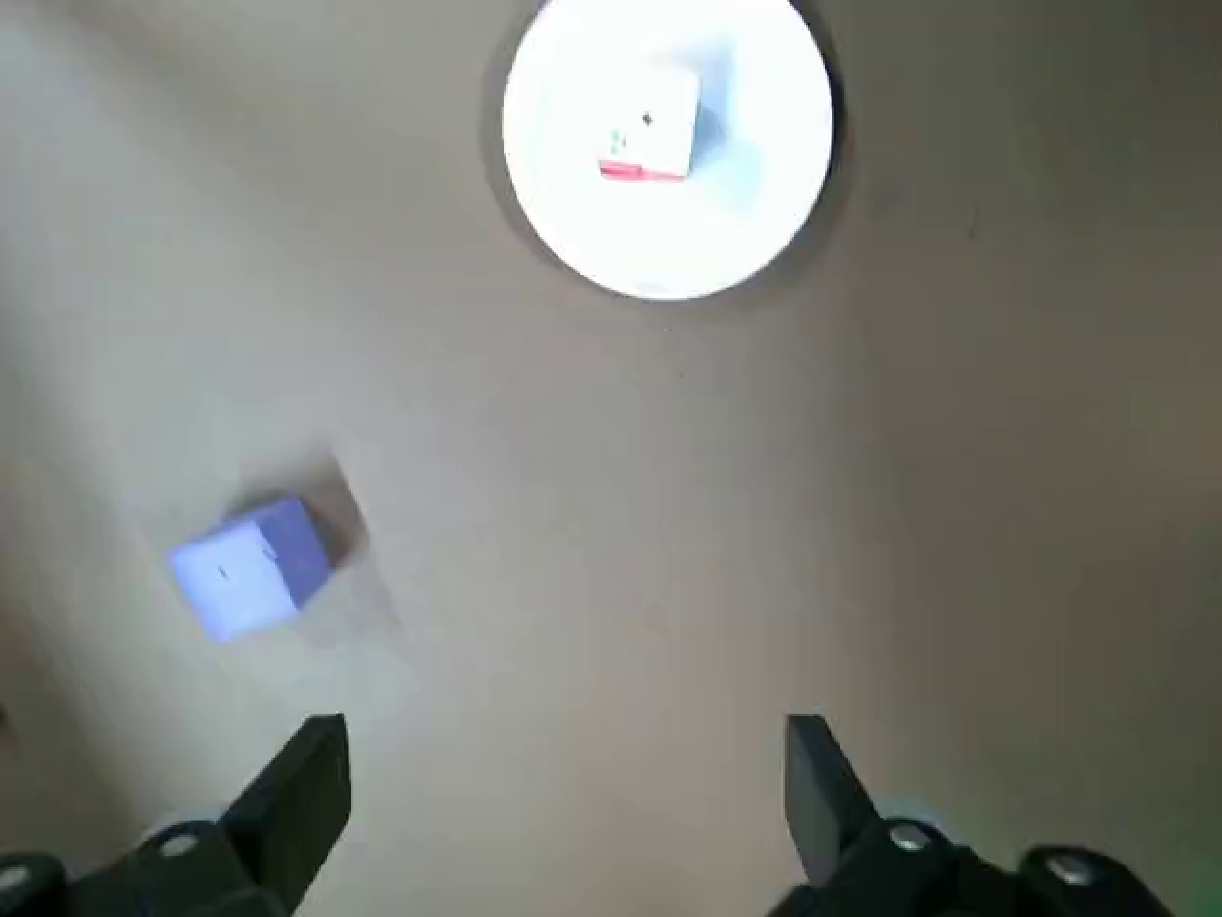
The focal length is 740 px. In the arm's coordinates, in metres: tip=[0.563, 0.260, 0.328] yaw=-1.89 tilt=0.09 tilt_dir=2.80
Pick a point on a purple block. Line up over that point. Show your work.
Purple block: at (251, 562)
Where the gripper would land: (602, 444)
Gap right in the image: about -0.202 m
Gap up in the image: about -0.055 m
Image right, in the arm's axes = (cos(yaw), sin(yaw)) = (cos(-1.89), sin(-1.89)) = (-0.314, -0.949)
Image up, in the arm's axes = (-sin(yaw), cos(yaw)) = (0.949, -0.314)
Move = gap right * image right + gap up * image up = -0.202 * (-0.314, -0.949) + (-0.055) * (0.949, -0.314) = (0.011, 0.209) m
New position = tip + move = (0.563, 0.260) + (0.011, 0.209) = (0.574, 0.469) m
Distance to move = sqrt(0.011^2 + 0.209^2) = 0.209 m
Lined up already (within 0.02 m)? 0.209 >= 0.02, so no
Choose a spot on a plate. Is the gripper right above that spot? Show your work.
Plate: at (762, 211)
Where the gripper would land: (602, 444)
Gap right in the image: about 0.095 m
Gap up in the image: about 0.139 m
Image right, in the arm's axes = (cos(yaw), sin(yaw)) = (cos(-1.89), sin(-1.89)) = (-0.314, -0.949)
Image up, in the arm's axes = (-sin(yaw), cos(yaw)) = (0.949, -0.314)
Move = gap right * image right + gap up * image up = 0.095 * (-0.314, -0.949) + 0.139 * (0.949, -0.314) = (0.102, -0.134) m
New position = tip + move = (0.563, 0.260) + (0.102, -0.134) = (0.665, 0.126) m
Distance to move = sqrt(0.102^2 + (-0.134)^2) = 0.168 m
Lined up (within 0.02 m)? 0.168 >= 0.02, so no
